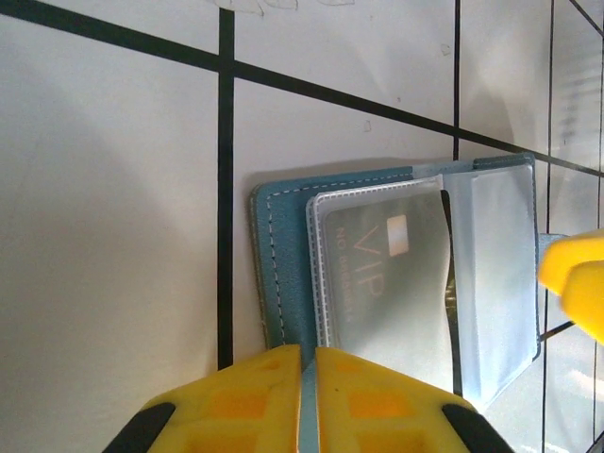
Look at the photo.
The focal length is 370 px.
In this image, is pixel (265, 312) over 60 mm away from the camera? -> Yep
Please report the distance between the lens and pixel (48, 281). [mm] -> 65 mm
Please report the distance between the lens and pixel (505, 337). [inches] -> 6.1 in
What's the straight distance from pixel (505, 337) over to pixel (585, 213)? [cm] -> 15.5 cm
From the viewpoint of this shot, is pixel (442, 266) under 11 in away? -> Yep
